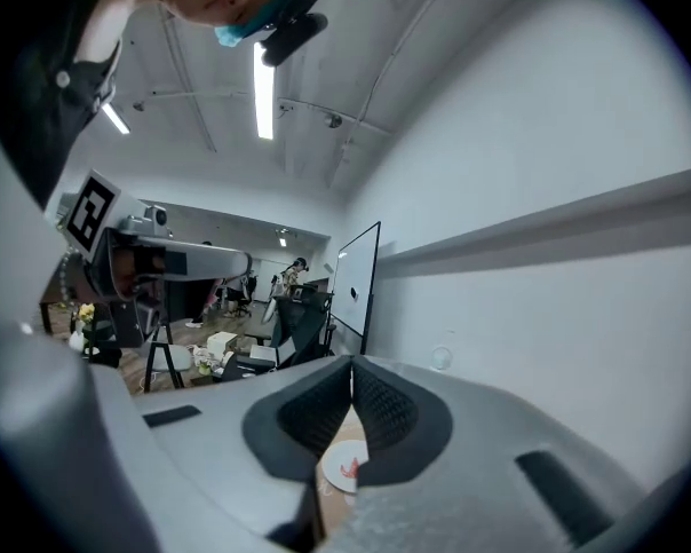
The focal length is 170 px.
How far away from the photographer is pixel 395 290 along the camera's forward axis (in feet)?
5.083

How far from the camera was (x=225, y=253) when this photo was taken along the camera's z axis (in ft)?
0.432

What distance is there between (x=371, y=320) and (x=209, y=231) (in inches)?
236.85

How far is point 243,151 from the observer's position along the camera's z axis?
2.838 m

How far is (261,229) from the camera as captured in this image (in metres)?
5.242

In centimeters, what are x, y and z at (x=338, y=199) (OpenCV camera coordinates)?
(-16.8, -165.4, 351.6)

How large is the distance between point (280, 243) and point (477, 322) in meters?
5.565

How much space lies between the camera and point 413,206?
1169 millimetres

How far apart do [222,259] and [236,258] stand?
1.3cm

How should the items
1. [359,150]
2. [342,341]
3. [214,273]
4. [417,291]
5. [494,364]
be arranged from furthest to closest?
[342,341] → [359,150] → [417,291] → [494,364] → [214,273]

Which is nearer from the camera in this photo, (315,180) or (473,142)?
(473,142)

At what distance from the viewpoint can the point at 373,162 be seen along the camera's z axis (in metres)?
2.225

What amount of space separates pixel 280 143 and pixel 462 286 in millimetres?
3567

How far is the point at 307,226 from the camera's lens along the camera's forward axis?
10.864ft

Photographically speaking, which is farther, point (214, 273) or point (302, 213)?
point (302, 213)

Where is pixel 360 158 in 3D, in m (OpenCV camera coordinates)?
(0.229, -1.833, 2.346)

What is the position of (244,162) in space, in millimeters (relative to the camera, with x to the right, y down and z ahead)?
(-2171, -2402, 2949)

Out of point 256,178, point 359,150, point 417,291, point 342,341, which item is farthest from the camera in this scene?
point 256,178

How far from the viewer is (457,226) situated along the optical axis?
76.7cm

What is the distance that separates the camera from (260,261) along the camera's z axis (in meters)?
5.327

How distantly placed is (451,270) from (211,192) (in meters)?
4.152

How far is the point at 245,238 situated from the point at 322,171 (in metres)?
3.547

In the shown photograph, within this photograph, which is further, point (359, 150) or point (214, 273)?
point (359, 150)
